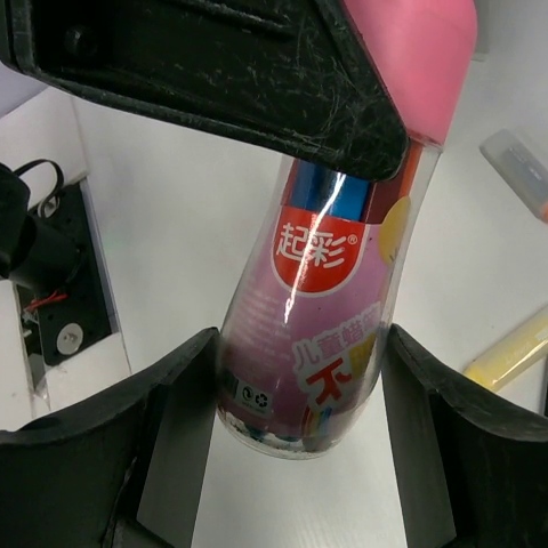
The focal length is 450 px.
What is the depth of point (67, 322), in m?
0.43
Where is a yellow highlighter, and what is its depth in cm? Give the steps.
Position in the image: (529, 343)
Edges: (513, 331), (536, 361)
Apparent span = sqrt((536 - 513)^2 + (361 - 331)^2) = 38 px
Real span: about 2.3 cm
Distance from the camera = focal length * real span / apparent span = 450 * 2.3 / 38 = 27.2 cm
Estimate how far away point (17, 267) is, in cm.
39.1
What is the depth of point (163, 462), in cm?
9.0
